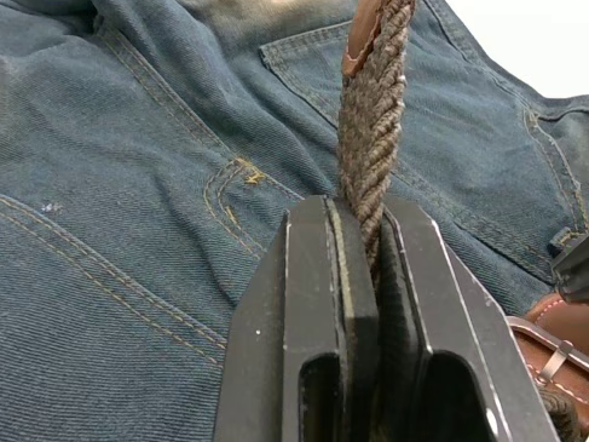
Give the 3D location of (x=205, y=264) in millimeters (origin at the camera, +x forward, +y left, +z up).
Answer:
(196, 36, -17)

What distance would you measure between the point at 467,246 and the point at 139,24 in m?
0.21

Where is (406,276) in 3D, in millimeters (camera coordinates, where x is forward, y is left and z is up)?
(67, -16, -8)

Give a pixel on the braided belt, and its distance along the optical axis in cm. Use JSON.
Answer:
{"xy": [370, 125], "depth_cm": 8.2}

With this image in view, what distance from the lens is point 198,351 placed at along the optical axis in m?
0.17

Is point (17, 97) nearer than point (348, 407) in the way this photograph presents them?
No

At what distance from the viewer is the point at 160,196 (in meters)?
0.22

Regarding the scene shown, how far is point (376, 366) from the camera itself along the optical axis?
0.211 feet

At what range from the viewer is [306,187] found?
0.23m

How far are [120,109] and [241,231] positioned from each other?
10.1 centimetres

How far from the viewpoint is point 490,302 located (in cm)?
6.5

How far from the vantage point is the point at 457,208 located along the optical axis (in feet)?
0.78

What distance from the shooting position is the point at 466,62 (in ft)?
1.14

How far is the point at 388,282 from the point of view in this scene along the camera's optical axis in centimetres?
7.0

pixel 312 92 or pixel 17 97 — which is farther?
pixel 312 92

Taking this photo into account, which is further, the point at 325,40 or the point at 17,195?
the point at 325,40

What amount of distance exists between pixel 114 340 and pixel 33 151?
10.8 cm

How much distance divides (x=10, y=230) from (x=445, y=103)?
0.824 feet
